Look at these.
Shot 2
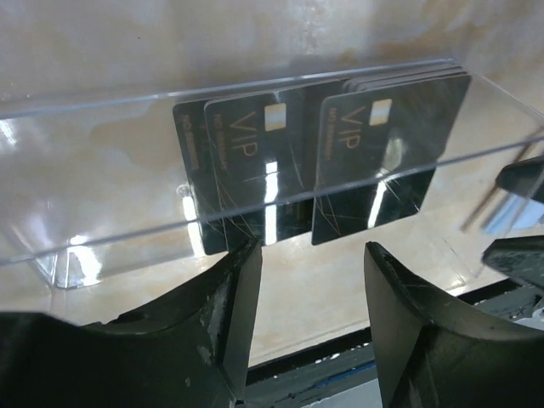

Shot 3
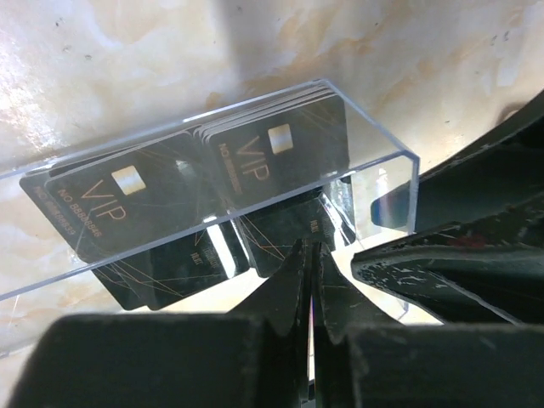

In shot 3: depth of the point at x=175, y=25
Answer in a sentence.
The point at x=175, y=25 sits about 123 mm away.

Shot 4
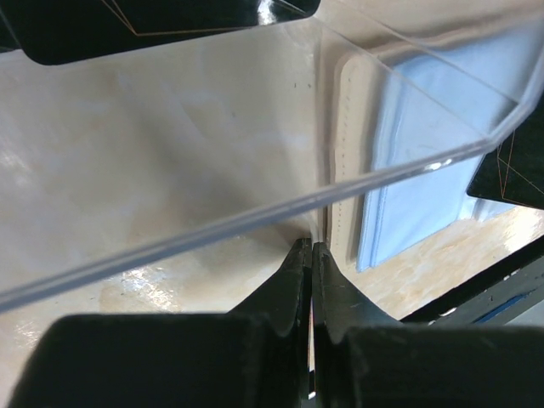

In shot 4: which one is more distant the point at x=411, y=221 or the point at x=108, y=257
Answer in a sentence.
The point at x=411, y=221 lies farther out.

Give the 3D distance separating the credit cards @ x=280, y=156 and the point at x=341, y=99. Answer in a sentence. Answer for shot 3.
My estimate is 34 mm.

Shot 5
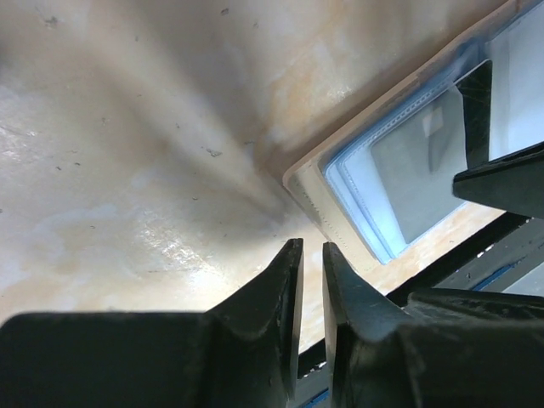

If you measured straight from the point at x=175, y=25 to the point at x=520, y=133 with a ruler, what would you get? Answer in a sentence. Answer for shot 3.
My estimate is 115 mm.

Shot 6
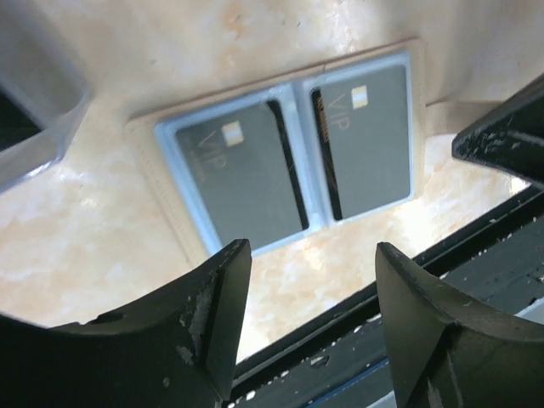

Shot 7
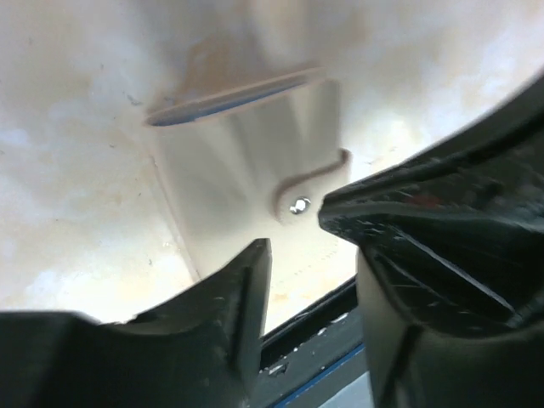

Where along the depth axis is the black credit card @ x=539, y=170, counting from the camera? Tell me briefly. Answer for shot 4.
About 147 mm from the camera.

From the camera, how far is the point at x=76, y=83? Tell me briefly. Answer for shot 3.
Close to 127 mm.

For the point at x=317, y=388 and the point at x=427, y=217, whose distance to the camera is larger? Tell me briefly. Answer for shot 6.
The point at x=317, y=388, by depth.

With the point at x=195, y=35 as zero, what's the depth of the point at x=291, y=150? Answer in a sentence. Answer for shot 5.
It's 36 mm deeper.

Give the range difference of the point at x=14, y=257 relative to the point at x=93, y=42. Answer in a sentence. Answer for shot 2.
The point at x=14, y=257 sits 44 mm further back.

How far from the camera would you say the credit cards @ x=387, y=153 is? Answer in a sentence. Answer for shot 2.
It's 166 mm away.

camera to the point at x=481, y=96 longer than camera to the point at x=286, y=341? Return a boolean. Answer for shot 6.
False

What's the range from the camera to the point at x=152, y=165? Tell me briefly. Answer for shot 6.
Close to 196 mm.

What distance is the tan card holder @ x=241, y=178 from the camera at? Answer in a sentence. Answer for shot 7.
The camera is 152 mm from the tan card holder @ x=241, y=178.

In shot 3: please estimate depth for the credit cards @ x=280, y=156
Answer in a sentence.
The camera is 149 mm from the credit cards @ x=280, y=156.

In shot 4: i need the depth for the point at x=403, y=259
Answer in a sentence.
It's roughly 194 mm from the lens.

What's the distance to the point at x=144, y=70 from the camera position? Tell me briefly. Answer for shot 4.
Estimated at 85 mm.

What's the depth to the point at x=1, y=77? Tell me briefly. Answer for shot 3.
Roughly 121 mm.

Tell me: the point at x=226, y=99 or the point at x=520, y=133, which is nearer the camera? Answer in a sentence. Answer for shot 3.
The point at x=520, y=133 is nearer the lens.

